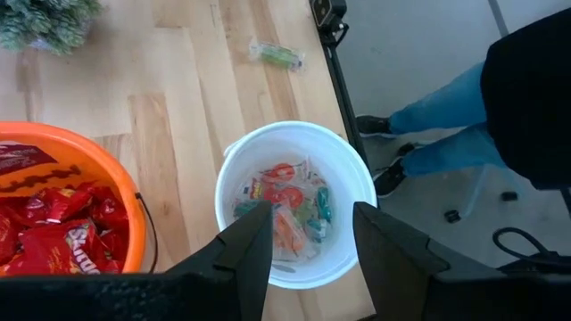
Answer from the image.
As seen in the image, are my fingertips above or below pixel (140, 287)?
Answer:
The fingertips appear above pixel (140, 287) in the image.
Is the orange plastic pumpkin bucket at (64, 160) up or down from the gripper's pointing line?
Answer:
It's down.
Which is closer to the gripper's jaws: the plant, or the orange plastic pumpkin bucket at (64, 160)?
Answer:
Closer one's the orange plastic pumpkin bucket.
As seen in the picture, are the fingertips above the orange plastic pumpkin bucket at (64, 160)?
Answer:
No.
